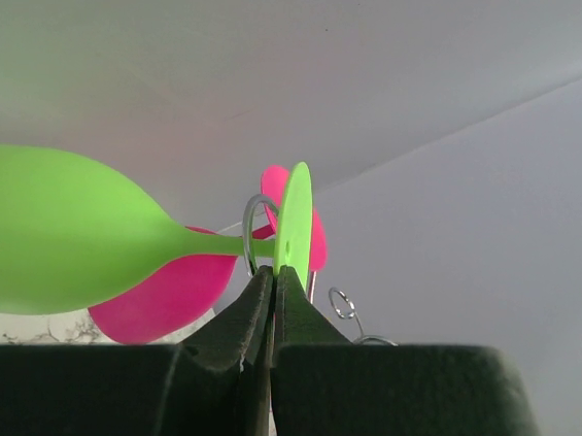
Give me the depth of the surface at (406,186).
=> Roughly 80.4 cm.
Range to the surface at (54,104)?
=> Roughly 23.3 cm.
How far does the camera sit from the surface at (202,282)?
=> Roughly 29.0 cm.
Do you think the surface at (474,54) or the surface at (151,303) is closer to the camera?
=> The surface at (151,303).
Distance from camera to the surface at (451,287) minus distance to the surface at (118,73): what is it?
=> Roughly 54.7 cm.
